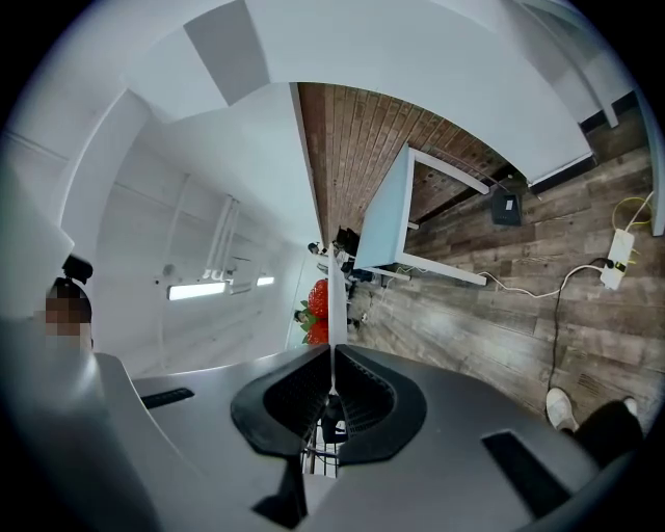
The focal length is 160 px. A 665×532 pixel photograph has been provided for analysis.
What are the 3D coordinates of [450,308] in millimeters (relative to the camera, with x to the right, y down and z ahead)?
(970, 341, 1114)

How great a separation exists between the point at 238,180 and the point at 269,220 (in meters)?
1.542

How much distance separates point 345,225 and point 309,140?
1.884m

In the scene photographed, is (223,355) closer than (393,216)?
No

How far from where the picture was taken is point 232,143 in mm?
906

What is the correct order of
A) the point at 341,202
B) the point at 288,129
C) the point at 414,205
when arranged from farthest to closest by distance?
the point at 341,202
the point at 414,205
the point at 288,129

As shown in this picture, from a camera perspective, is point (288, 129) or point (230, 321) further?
point (230, 321)

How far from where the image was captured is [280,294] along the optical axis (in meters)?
5.175

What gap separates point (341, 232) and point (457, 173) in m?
1.601

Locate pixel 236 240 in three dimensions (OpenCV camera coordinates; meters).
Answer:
(-1.934, -0.529, 2.821)

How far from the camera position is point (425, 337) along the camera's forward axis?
132.1 centimetres

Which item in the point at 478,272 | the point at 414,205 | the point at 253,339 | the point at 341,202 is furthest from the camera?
the point at 253,339

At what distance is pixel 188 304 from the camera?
222.8cm

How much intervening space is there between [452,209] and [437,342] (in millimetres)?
1243

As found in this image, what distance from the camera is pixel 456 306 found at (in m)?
1.047

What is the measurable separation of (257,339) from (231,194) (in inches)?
188.55

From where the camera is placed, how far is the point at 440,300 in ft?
4.149

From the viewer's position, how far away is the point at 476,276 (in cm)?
80.6

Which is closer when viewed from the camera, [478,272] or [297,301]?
[478,272]

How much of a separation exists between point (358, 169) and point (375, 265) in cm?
83.5

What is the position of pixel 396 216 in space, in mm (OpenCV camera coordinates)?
(362, -292, 852)

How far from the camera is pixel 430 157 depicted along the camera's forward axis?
0.799 metres

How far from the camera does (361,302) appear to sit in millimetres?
3928
